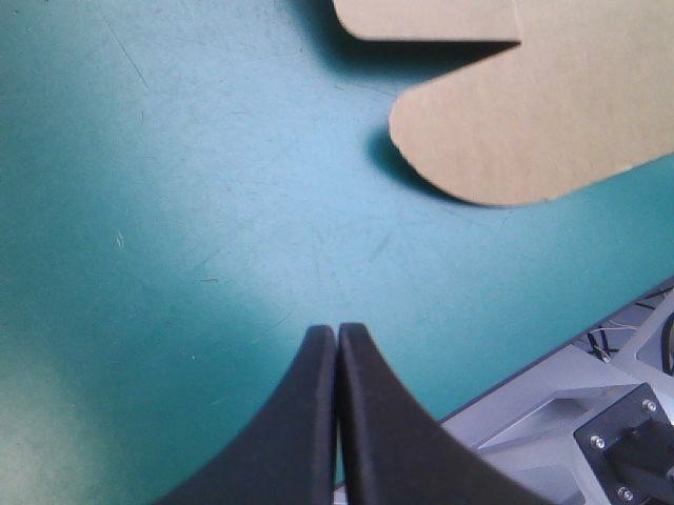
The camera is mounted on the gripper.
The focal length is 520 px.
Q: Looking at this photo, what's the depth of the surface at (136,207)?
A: 11.3 inches
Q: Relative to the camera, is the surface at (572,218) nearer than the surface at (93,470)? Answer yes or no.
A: no
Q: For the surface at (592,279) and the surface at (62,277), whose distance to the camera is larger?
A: the surface at (592,279)
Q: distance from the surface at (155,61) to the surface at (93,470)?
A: 8.7 inches
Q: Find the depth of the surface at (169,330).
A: 11.0 inches
